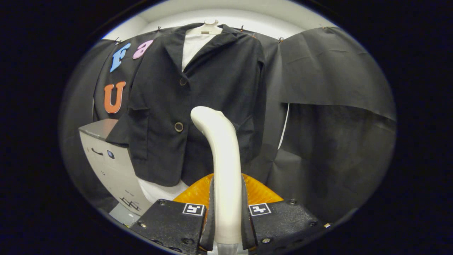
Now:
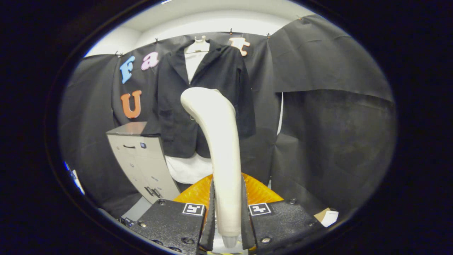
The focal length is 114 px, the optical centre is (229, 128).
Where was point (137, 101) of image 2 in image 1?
[119, 94]
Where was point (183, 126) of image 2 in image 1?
[161, 139]
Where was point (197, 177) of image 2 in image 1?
hidden
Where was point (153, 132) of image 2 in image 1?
[120, 141]
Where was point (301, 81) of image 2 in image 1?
[318, 93]
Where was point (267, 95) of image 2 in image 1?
[271, 105]
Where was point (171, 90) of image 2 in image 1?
[151, 79]
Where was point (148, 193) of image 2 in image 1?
[125, 203]
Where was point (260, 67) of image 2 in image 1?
[268, 71]
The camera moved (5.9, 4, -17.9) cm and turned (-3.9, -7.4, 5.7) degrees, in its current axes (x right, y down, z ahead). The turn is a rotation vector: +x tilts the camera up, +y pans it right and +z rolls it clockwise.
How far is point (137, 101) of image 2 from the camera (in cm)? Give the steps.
Same point in image 1: (119, 94)
Lens distortion: too large to triangulate
Depth ≈ 77.2 cm
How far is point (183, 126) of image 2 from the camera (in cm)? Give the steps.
Same point in image 1: (161, 139)
Lens distortion: too large to triangulate
Depth ≈ 44.8 cm
